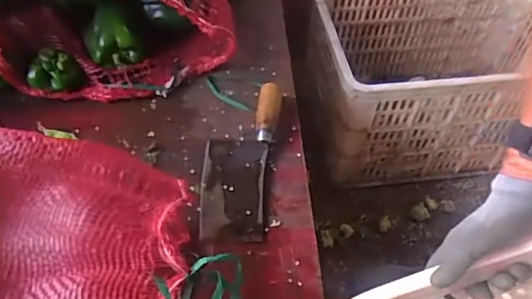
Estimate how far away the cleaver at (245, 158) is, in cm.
68.3
